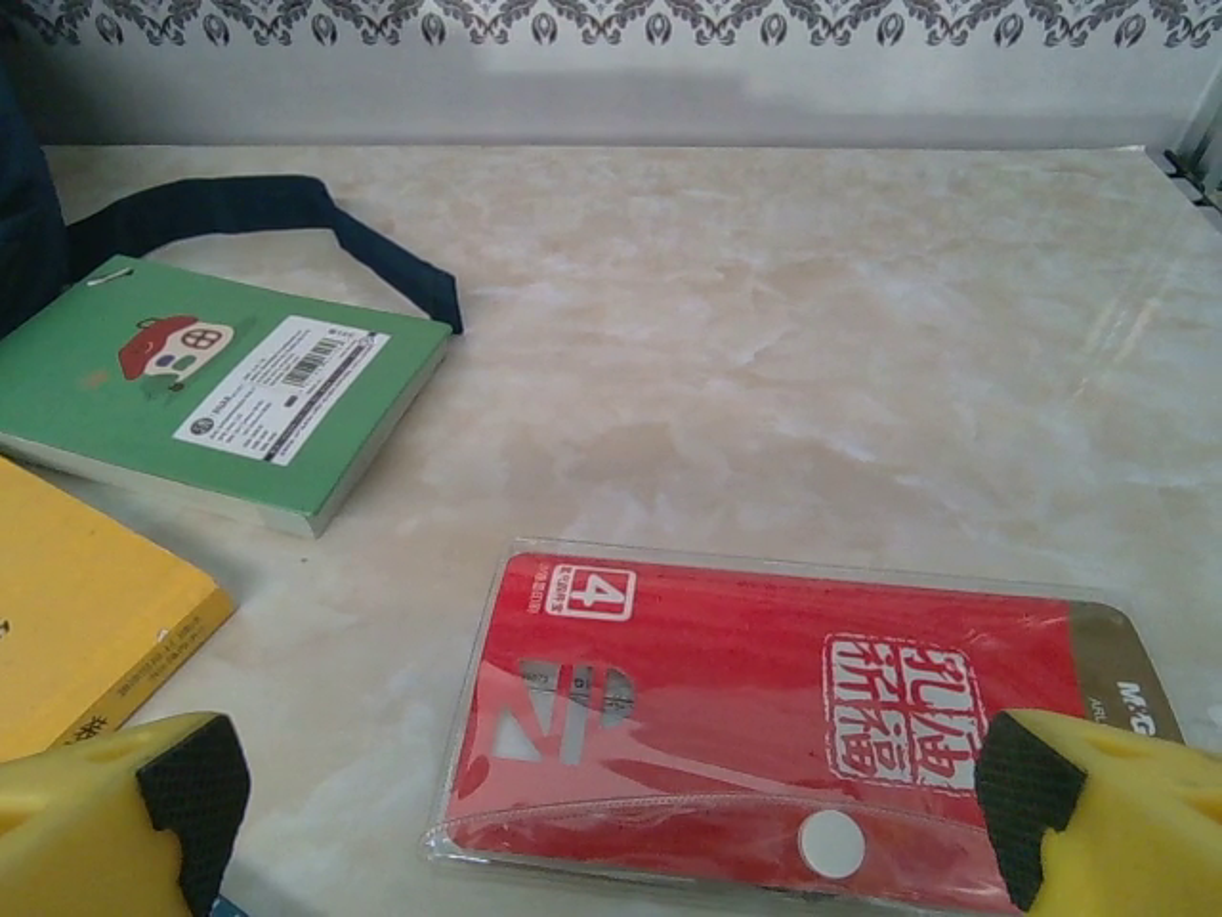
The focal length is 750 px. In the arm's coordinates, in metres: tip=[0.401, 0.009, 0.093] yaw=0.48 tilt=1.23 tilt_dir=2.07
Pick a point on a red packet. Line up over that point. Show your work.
Red packet: at (766, 707)
Going straight down, the gripper lands: below the picture
Gap right in the picture ≈ 0.033 m
Gap up in the picture ≈ 0.042 m
Picture right, in the arm's axes = (cos(yaw), sin(yaw)) = (cos(0.48), sin(0.48)) = (0.887, 0.462)
Picture up, in the arm's axes = (-sin(yaw), cos(yaw)) = (-0.462, 0.887)
Move = gap right · picture right + gap up · picture up = 0.033 · (0.887, 0.462) + 0.042 · (-0.462, 0.887) = (0.010, 0.053) m
Target = tip + move = (0.401, 0.009) + (0.010, 0.053) = (0.411, 0.062) m
Length of the move = √(0.010² + 0.053²) = 0.054 m
Lined up already (within 0.02 m)? 0.054 ≥ 0.02, so no
